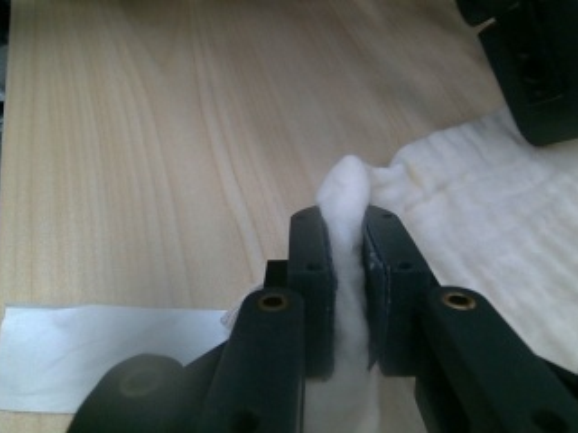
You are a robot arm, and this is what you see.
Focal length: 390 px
Camera-wise, the surface at column 172, row 224 or the surface at column 345, row 412, which is closer?
Answer: The closer one is the surface at column 345, row 412.
Give me the direct distance from the surface at column 528, row 298 to the surface at column 371, row 208. In centimeters, please.
Answer: Around 5.0 cm, point to point.
What's the distance to the surface at column 575, row 109 from the camera position, in centimeters?
Answer: 9.7 cm from the camera.
depth from camera for the surface at column 528, row 298
In centimeters, please.
Answer: Close to 10.2 cm.
Camera-to-surface at column 551, row 143 range, in centimeters?
Answer: Around 11.0 cm.
